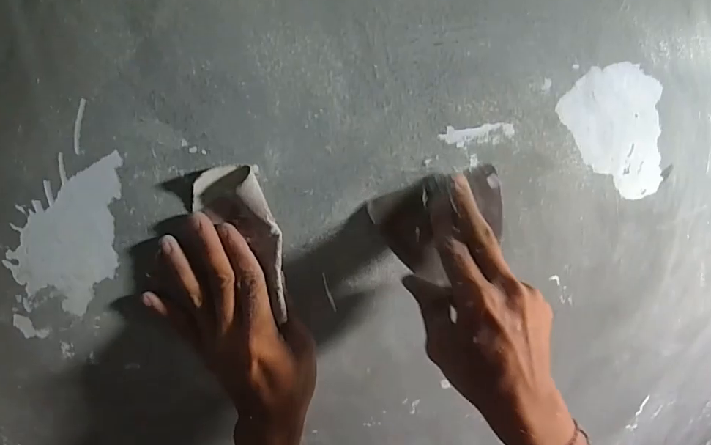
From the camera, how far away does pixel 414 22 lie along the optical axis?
25.8cm

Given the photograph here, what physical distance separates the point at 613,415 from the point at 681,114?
45.3 centimetres

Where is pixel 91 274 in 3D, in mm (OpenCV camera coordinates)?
(-186, 29, 278)

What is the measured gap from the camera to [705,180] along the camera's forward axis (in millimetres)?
373

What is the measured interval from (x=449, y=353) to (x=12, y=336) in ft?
1.115

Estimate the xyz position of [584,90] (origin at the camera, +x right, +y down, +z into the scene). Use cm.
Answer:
(16.9, -10.6, 30.1)

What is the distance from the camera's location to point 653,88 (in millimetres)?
311

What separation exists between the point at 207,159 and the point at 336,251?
11.0 cm

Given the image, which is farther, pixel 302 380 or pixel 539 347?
pixel 302 380

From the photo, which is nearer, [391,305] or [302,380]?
[302,380]

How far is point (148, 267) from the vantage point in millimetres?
285

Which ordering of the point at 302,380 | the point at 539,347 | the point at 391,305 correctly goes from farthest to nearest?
the point at 391,305 > the point at 302,380 > the point at 539,347

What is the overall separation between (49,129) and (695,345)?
0.803 metres

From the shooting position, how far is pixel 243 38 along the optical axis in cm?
24.1

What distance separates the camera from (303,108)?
0.269m

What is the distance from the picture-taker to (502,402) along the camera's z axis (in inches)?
9.68

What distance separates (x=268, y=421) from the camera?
283 mm

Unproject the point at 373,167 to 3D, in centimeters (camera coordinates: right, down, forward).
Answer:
(1.2, -3.6, 29.7)

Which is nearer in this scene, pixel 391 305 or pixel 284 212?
pixel 284 212

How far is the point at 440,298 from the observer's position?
0.285 metres

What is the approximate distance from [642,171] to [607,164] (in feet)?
0.157

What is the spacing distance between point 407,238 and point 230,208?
0.117m

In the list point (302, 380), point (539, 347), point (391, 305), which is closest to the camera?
point (539, 347)
